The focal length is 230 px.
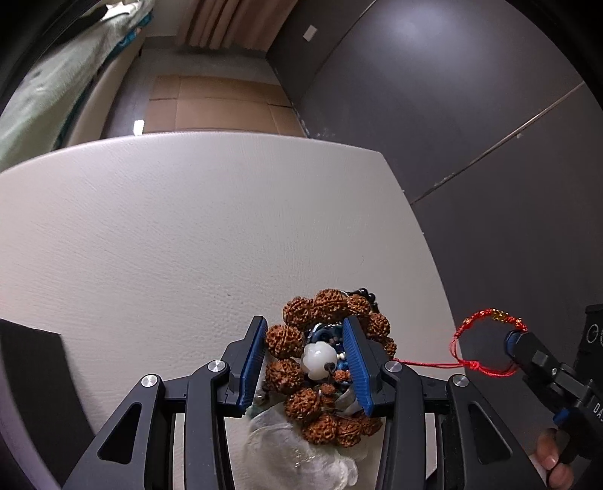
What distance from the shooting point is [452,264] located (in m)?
0.504

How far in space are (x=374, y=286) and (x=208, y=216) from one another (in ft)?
0.424

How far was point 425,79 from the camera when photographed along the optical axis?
42.5 cm

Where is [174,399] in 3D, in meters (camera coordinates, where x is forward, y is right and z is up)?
(0.062, -0.045, -0.048)

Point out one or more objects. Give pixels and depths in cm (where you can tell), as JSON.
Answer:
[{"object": "red cord bracelet", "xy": [479, 347]}, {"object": "white textured table", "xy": [170, 234], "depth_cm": 11.6}, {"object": "dark grey wall", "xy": [452, 113], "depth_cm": 40.3}, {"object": "brown seed-bead bracelet", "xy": [332, 362]}]

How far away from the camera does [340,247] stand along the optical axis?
0.170 metres

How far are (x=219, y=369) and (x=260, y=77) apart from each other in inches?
54.61

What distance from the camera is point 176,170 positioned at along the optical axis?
5.09 inches

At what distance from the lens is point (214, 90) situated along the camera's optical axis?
777 mm

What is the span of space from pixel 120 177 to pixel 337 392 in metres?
0.180

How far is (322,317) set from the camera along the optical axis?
0.380ft

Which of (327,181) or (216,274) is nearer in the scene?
(216,274)

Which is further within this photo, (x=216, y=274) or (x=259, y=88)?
(x=259, y=88)

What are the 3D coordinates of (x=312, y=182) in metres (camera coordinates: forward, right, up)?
(0.182, 0.008, 0.065)

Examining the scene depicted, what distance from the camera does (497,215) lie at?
14.98 inches

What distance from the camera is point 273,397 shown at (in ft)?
0.351

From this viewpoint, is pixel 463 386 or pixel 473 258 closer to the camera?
pixel 463 386

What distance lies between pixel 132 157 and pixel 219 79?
112.0 cm
